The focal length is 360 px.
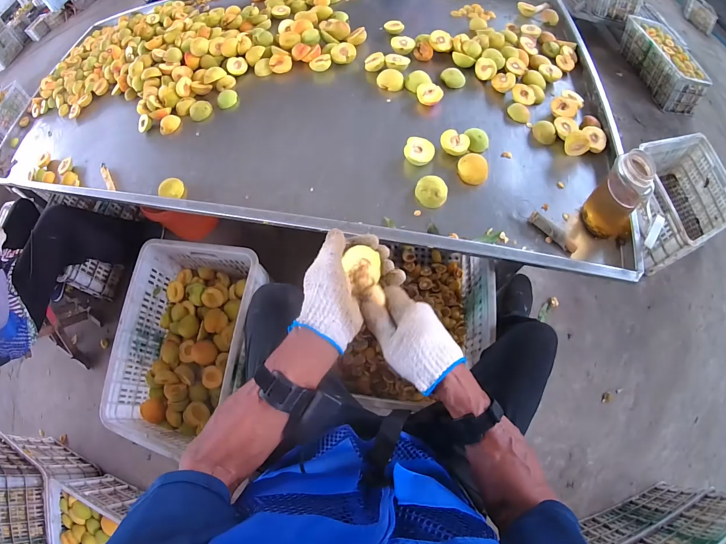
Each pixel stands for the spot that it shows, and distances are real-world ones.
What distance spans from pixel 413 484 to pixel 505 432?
0.119 m

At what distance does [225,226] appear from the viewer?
44.48 inches

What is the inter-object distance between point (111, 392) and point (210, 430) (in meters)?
0.628

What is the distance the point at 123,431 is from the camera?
2.250ft

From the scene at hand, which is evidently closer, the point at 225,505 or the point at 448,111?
the point at 225,505

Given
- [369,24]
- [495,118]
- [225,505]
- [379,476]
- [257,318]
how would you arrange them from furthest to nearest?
[369,24], [495,118], [257,318], [379,476], [225,505]

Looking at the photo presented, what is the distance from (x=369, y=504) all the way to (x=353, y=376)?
600mm

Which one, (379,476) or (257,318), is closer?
(379,476)

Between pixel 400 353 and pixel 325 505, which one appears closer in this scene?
pixel 325 505

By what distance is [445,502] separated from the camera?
1.026 feet

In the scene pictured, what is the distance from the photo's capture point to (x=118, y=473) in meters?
0.881

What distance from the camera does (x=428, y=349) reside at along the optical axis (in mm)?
381

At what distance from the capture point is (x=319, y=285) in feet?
1.292

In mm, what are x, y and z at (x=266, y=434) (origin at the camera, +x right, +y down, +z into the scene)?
(-105, 188, 365)

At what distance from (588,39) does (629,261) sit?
2002 mm

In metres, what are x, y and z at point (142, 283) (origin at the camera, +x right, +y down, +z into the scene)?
(-0.593, 0.040, 0.832)

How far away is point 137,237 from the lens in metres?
1.167

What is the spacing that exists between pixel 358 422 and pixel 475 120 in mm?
670

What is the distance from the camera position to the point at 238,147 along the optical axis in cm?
76.7

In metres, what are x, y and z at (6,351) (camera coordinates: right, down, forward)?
(-1.063, 0.273, 0.645)

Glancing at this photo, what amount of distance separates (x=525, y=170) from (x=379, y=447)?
1.996ft

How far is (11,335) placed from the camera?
641mm

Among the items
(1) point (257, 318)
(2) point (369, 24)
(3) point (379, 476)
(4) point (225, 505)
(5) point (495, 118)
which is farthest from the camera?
(2) point (369, 24)
